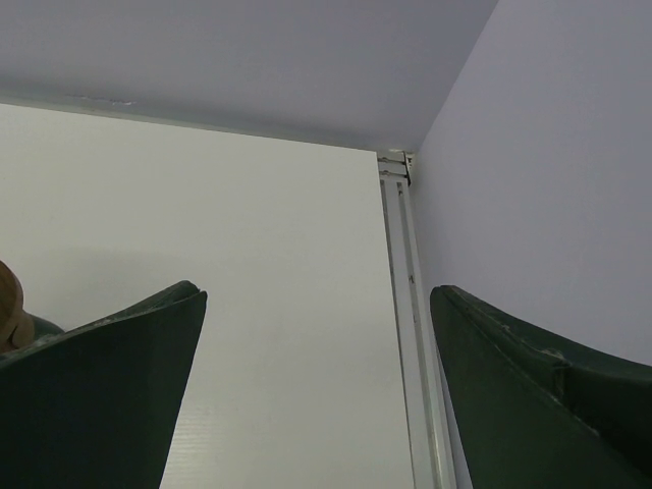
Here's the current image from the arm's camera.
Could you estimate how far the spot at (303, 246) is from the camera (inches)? 20.7 in.
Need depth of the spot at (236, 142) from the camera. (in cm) 60.5 cm.
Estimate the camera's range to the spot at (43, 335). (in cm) 36.2 cm.
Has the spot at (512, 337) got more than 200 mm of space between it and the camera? No.
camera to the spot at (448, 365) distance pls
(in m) 0.131 m.
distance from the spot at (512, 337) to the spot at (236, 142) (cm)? 57.0 cm.
